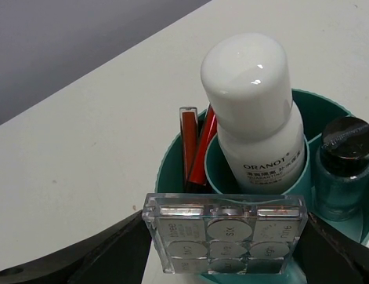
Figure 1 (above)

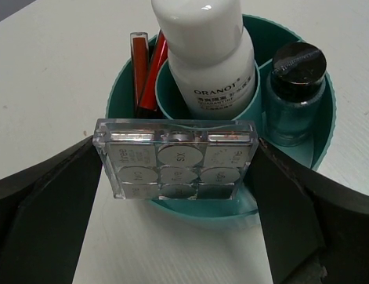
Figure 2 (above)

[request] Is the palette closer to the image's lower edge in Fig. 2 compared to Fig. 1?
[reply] no
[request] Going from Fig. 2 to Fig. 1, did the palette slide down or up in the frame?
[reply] down
